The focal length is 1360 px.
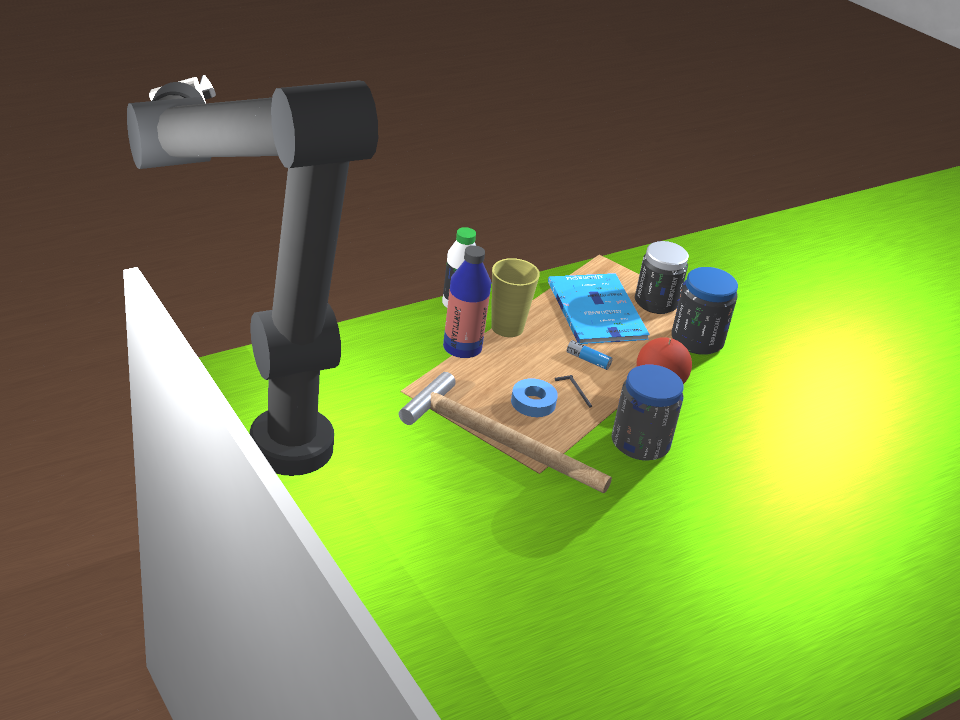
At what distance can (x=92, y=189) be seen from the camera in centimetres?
356.0

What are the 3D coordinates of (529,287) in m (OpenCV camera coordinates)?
(0.075, -0.110, 2.063)

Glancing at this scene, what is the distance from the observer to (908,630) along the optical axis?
5.659 ft

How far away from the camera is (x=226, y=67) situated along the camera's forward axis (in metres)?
4.199

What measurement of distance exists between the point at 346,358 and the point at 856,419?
30.67 inches

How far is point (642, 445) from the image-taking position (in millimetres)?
1906

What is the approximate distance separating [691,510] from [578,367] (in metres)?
0.328

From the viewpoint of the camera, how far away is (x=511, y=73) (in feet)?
14.403

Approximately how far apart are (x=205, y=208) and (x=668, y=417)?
199.3 centimetres

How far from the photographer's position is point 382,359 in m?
2.047

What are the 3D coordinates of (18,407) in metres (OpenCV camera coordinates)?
(-0.972, 0.100, 2.856)

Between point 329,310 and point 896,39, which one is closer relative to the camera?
point 329,310

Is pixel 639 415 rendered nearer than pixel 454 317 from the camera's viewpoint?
Yes

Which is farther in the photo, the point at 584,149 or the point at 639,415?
the point at 584,149

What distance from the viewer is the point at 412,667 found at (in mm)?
1589

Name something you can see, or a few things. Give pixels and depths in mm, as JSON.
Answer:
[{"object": "cup", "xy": [512, 295], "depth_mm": 2065}, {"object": "jar", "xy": [661, 277], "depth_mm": 2172}]

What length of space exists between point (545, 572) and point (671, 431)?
306 mm

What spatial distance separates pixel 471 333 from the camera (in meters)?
2.042
